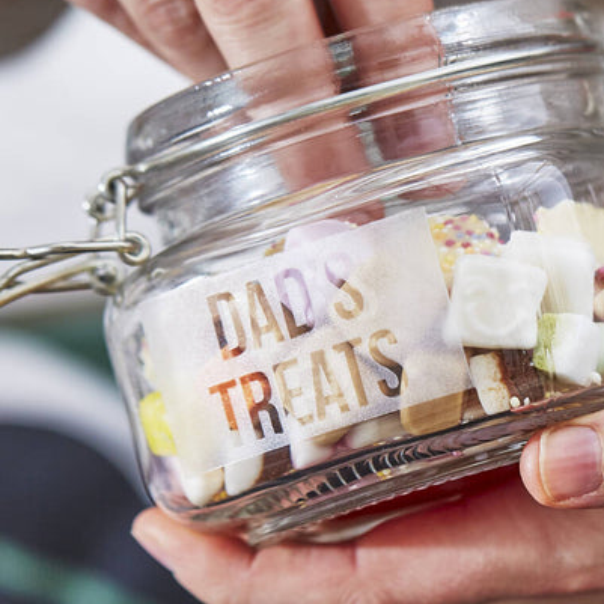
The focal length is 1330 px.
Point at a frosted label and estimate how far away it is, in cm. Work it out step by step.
Location: (305, 342)
Edge pixels: (166, 393), (443, 291)
Size in pixels = √((443 − 166)² + (393 − 291)²) = 295 px
True size ≈ 4.6 cm
Distance from the camera = focal length × true size ÷ size in pixels = 1330 × 4.6 ÷ 295 = 20.7 cm
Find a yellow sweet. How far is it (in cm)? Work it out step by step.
Location: (155, 424)
Edge pixels: (148, 393), (163, 454)
Size in pixels = √((163 − 148)² + (454 − 393)²) = 63 px
True size ≈ 1.1 cm
Distance from the camera = focal length × true size ÷ size in pixels = 1330 × 1.1 ÷ 63 = 23.2 cm
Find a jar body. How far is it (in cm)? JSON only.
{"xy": [413, 324], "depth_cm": 20.4}
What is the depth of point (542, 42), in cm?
23.5
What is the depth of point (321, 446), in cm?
20.9
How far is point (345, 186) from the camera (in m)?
0.217
